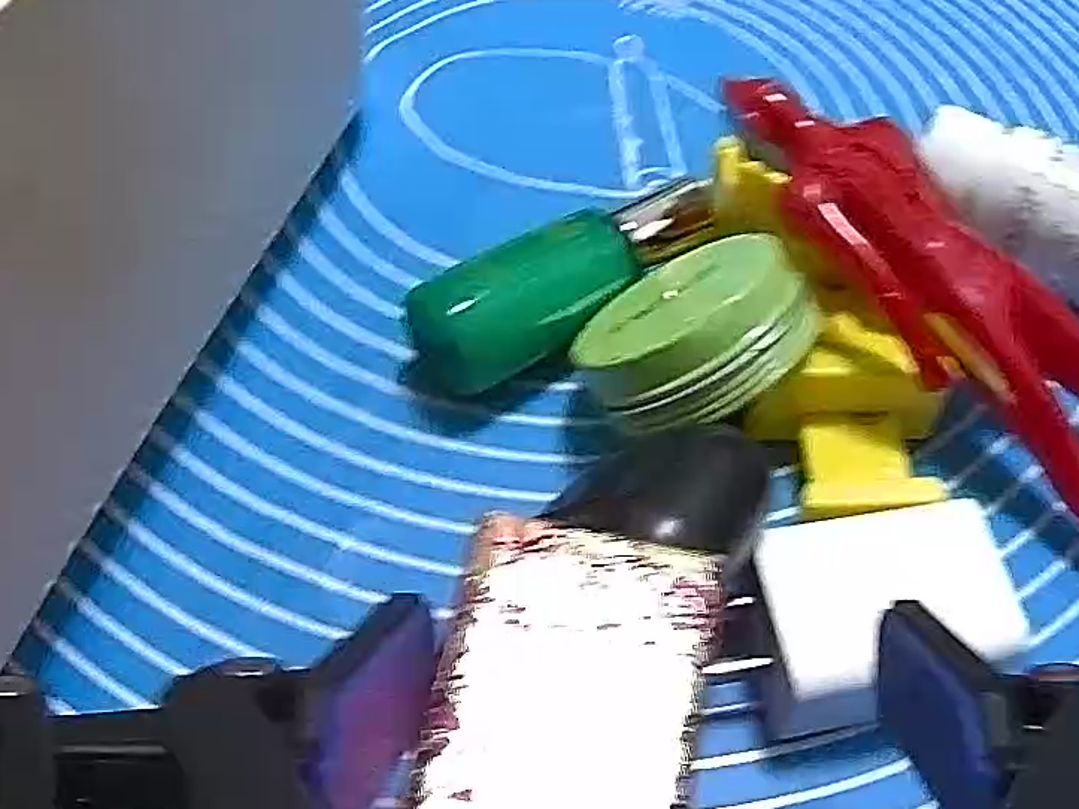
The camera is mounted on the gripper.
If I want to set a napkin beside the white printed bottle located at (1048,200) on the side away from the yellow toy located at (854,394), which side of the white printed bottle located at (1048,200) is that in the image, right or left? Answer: right
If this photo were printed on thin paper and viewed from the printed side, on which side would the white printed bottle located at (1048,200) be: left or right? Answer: right
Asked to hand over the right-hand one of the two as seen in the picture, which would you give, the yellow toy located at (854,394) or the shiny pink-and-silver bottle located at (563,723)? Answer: the yellow toy
